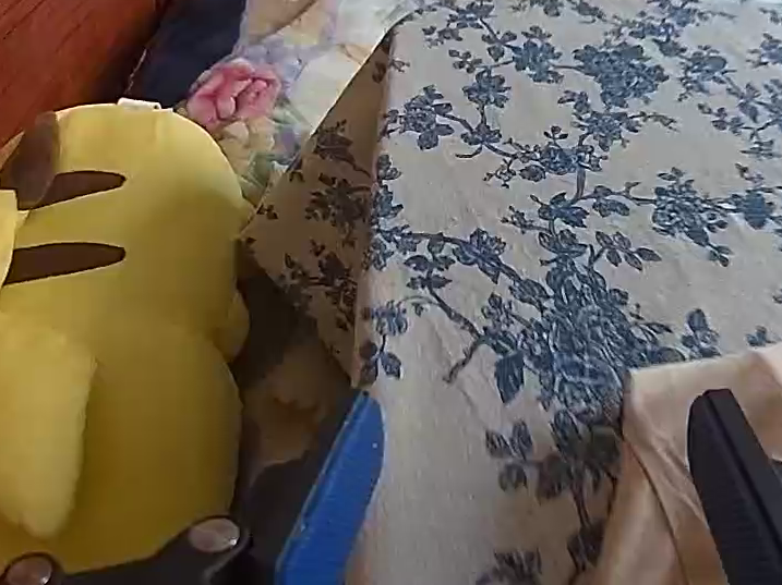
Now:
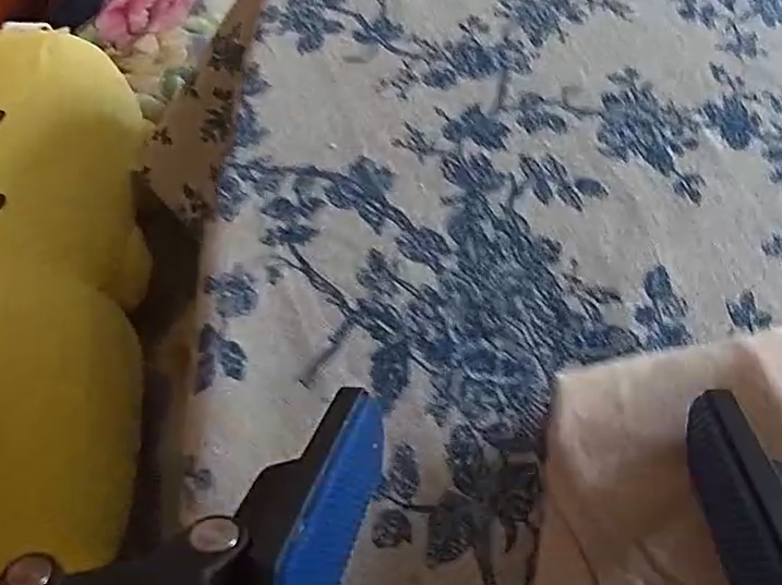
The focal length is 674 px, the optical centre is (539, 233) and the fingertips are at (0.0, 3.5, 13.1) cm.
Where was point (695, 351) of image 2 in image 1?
[724, 358]
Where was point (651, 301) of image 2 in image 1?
[692, 332]
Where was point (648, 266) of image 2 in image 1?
[690, 309]
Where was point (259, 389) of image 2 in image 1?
[412, 385]
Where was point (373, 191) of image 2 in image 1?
[489, 253]
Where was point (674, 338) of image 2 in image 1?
[709, 354]
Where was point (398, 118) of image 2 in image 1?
[503, 201]
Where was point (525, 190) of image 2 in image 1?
[601, 255]
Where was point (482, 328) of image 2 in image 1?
[574, 347]
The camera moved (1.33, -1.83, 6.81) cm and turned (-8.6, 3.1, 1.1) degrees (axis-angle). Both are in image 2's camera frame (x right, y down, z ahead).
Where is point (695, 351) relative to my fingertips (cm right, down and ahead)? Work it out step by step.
Match in image 1: (724, 358)
Lens distortion: small
Corrected for the turn = (724, 358) rotated by (8.6, -3.1, -1.1) degrees = (684, 251)
Parallax in y = 251 - 351 = -100 px
Pixels from centre = 251 - 233 = 18 px
Depth = (focal length * move down - pixels from centre * move ahead) / parallax = (674 * (-1.83) - 18 * 6.81) / (-100) = (-1233.42 - 122.58) / (-100) = -1356 / (-100) = 13.6 cm
Right of the camera = (x - centre x) * depth / focal length = (695 - 539) * 13.6 / 674 = 3.1 cm
Down from the camera = (y - centre y) * depth / focal length = (351 - 233) * 13.6 / 674 = 2.4 cm
Offset = (right, down, depth) - fingertips = (3.1, 2.4, 13.6) - (0.0, 3.5, 13.1) = (3.1, -1.1, 0.5) cm
Would closing now pinch that exact spot? maybe
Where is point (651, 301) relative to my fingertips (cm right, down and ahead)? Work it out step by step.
Match in image 1: (692, 332)
Lens distortion: small
Corrected for the turn = (692, 332) rotated by (8.6, -3.1, -1.1) degrees = (654, 227)
Parallax in y = 227 - 301 = -74 px
Pixels from centre = 227 - 233 = -6 px
Depth = (focal length * move down - pixels from centre * move ahead) / parallax = (674 * (-1.83) - (-6) * 6.81) / (-74) = (-1233.42 - (-40.86)) / (-74) = -1192.56 / (-74) = 16.1 cm
Right of the camera = (x - centre x) * depth / focal length = (651 - 539) * 16.1 / 674 = 2.7 cm
Down from the camera = (y - centre y) * depth / focal length = (301 - 233) * 16.1 / 674 = 1.6 cm
Offset = (right, down, depth) - fingertips = (2.7, 1.6, 16.1) - (0.0, 3.5, 13.1) = (2.7, -1.9, 3.0) cm
Would closing now pinch that exact spot? no
